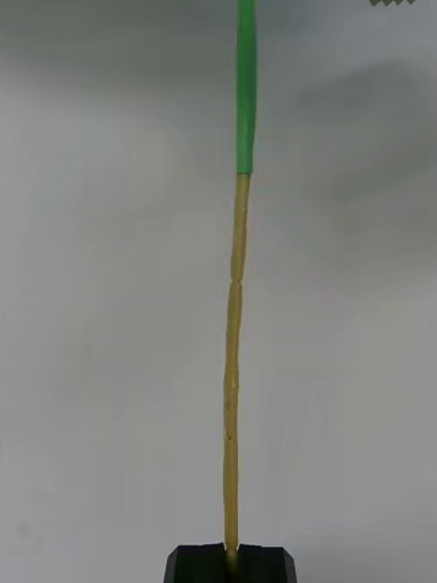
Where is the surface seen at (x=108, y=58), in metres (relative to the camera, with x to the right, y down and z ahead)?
(-0.035, -0.076, 0.171)

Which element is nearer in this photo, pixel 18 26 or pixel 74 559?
pixel 74 559

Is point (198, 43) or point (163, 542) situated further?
point (198, 43)

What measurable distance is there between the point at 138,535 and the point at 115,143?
4.62 inches

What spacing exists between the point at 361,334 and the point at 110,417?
7.9 centimetres

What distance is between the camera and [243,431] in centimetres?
15.3

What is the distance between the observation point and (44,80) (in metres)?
0.168

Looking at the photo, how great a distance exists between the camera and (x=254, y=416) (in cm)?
15.4

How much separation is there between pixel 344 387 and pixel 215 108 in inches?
3.84

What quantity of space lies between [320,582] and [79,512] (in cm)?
7.1

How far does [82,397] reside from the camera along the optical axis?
0.152m

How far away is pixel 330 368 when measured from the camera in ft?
0.520

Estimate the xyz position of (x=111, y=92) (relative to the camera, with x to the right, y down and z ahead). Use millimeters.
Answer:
(-34, -63, 169)

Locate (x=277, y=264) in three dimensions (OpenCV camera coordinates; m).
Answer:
(0.018, -0.008, 0.163)

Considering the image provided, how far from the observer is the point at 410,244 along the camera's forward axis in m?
0.168

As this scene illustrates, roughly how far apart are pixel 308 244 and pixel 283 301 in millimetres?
20

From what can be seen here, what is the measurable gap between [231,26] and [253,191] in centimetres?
5.9

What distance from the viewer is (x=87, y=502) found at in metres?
0.147

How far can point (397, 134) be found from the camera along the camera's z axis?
0.571 ft

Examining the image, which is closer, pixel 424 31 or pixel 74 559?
pixel 74 559

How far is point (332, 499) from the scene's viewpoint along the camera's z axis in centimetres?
15.2
